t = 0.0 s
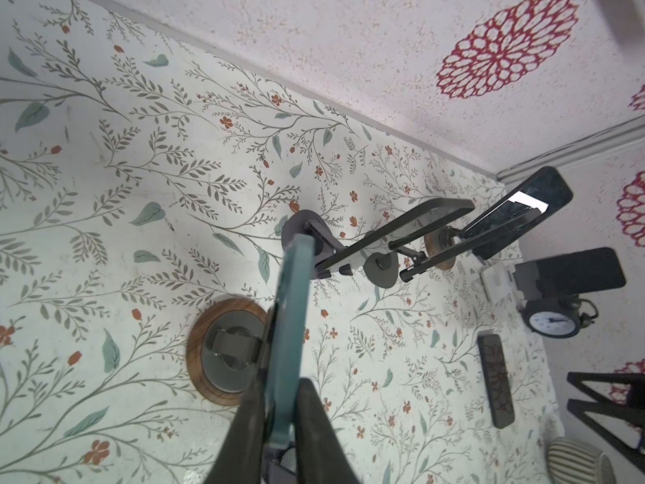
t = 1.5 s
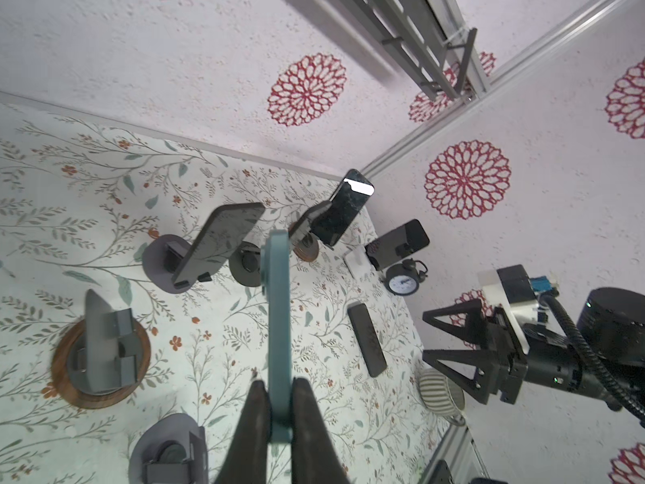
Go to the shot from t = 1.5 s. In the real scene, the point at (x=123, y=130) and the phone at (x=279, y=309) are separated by 18.3 inches, point to point.
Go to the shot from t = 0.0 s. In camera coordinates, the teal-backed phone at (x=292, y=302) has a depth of 3.7 inches.
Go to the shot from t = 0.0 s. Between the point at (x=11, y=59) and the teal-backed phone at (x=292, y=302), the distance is 12.6 inches.
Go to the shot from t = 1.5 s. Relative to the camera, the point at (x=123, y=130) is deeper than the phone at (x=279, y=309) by 11.7 inches.
